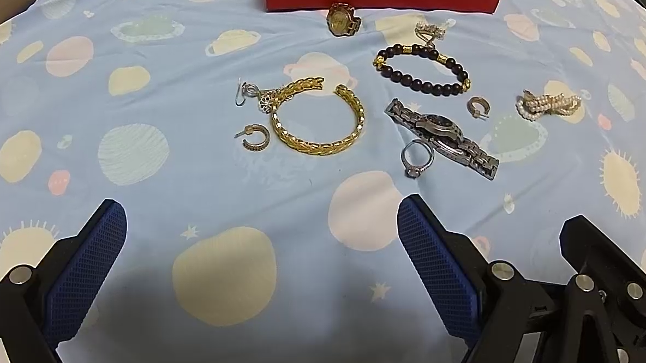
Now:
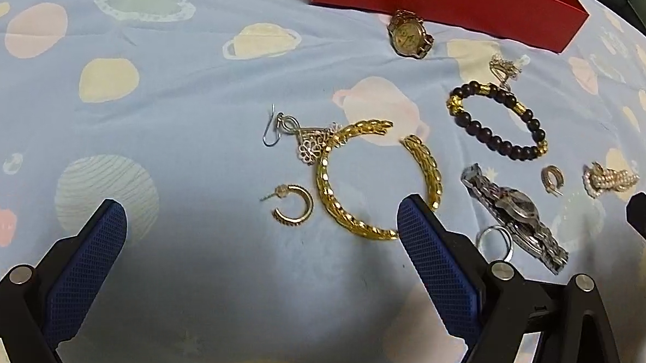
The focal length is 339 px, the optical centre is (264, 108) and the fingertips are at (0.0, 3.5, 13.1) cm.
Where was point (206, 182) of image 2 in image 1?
[198, 131]
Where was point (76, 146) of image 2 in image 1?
[110, 122]
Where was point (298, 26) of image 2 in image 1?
[258, 28]
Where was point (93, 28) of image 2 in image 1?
[113, 50]
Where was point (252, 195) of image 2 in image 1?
[229, 135]
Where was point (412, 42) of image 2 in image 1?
[343, 24]
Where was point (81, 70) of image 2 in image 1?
[108, 77]
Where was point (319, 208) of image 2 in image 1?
[275, 138]
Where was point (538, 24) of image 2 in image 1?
out of view
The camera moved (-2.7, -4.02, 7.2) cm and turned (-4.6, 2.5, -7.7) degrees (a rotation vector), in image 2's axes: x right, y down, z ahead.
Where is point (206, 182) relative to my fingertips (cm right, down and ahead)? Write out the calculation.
In image 1: (198, 131)
Lens distortion: small
With the camera's turn undone = (198, 131) rotated by (4.6, -2.5, 7.7) degrees = (182, 94)
Parallax in y = 94 − 182 = -88 px
Pixels from centre = 94 − 108 = -14 px
Depth = (focal length × move down − pixels from centre × move ahead) / parallax = (339 × (-4.02) − (-14) × 7.2) / (-88) = (-1362.78 − (-100.8)) / (-88) = -1261.98 / (-88) = 14.3 cm
Right of the camera = (x − centre x) × depth / focal length = (206 − 264) × 14.3 / 339 = -2.4 cm
Down from the camera = (y − centre y) × depth / focal length = (182 − 108) × 14.3 / 339 = 3.1 cm
Offset = (right, down, depth) − fingertips = (-2.4, 3.1, 14.3) − (0.0, 3.5, 13.1) = (-2.4, -0.4, 1.2) cm
Between the fingers? maybe
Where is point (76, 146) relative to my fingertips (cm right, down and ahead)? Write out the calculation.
In image 1: (110, 122)
Lens distortion: too large to triangulate
Estimated depth ≈ 14.4 cm
Right of the camera ≈ -9.0 cm
Down from the camera ≈ 1.8 cm
Offset = (right, down, depth) − fingertips = (-9.0, 1.8, 14.4) − (0.0, 3.5, 13.1) = (-9.0, -1.7, 1.3) cm
Between the fingers? no
